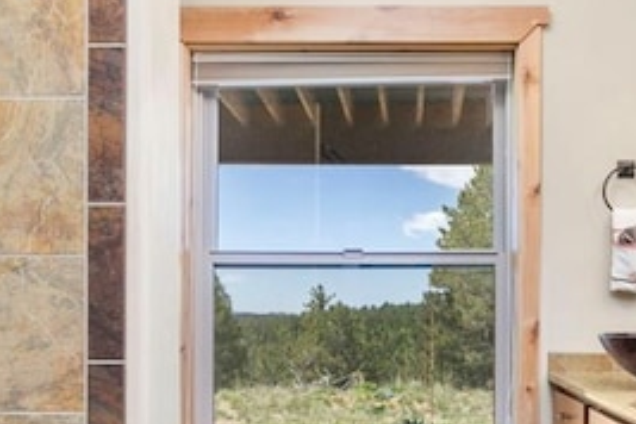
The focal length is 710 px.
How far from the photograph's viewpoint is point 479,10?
2.68m

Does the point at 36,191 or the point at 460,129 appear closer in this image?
the point at 36,191

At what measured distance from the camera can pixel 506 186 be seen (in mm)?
2701

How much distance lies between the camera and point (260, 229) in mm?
2801

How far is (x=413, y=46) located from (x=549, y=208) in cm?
78

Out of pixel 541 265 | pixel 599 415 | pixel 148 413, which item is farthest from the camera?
pixel 541 265

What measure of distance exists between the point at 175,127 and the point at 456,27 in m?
1.54

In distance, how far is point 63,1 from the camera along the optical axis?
1.32 metres

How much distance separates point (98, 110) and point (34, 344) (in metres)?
0.41

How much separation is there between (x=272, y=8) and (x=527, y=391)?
5.54ft

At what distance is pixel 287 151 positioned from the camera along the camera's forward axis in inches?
111

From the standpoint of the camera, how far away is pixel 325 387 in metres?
2.68

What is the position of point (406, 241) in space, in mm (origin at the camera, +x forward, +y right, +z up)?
(2721, 348, -122)

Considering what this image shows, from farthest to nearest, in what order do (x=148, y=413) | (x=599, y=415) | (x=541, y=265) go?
(x=541, y=265) > (x=599, y=415) > (x=148, y=413)

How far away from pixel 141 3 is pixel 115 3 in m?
0.04

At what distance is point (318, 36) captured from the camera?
2.74 meters

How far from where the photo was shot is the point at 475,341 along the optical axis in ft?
8.65

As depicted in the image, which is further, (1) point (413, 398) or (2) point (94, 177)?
(1) point (413, 398)

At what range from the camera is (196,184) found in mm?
2833

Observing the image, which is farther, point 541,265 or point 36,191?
point 541,265

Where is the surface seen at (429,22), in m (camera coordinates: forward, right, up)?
(2.69, 0.42, 0.68)

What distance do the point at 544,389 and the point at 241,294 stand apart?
121 centimetres

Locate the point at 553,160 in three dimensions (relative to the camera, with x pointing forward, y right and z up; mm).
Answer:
(2589, 877, 183)
